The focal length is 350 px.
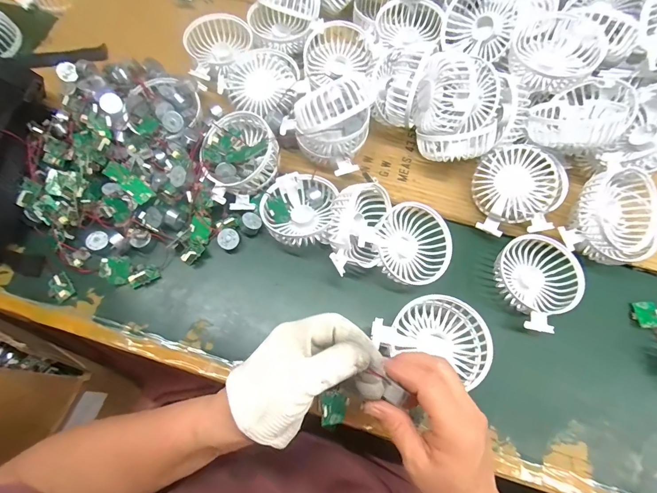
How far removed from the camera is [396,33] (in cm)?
48.6

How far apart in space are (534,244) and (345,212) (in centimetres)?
22.6

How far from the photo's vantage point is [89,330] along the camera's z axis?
1.201ft

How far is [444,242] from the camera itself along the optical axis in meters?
0.40

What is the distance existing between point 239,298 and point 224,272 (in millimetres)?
34

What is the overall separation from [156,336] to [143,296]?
4.6 centimetres

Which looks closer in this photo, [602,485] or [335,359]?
[335,359]

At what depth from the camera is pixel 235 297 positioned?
15.29 inches

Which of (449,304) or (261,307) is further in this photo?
(261,307)

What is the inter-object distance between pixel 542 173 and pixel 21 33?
28.30 inches

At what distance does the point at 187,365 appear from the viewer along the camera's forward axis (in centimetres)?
35.8

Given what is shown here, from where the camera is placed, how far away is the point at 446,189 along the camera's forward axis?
1.437 ft

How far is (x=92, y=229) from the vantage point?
0.39m

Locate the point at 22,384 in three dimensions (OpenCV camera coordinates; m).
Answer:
(-0.333, 0.150, 0.384)

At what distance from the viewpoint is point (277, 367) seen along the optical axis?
0.24 m

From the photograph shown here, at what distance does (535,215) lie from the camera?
396 mm

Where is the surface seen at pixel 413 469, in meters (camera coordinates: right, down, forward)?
(0.057, 0.150, 0.238)

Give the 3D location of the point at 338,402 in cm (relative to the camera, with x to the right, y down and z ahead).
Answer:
(0.8, 12.0, 27.1)

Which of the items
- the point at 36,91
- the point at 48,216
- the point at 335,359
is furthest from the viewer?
the point at 36,91

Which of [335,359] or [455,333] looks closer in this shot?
[335,359]

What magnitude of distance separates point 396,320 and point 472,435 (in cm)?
12.7

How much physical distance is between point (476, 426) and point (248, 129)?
377mm

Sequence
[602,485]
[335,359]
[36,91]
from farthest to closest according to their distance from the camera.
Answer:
[36,91] → [602,485] → [335,359]
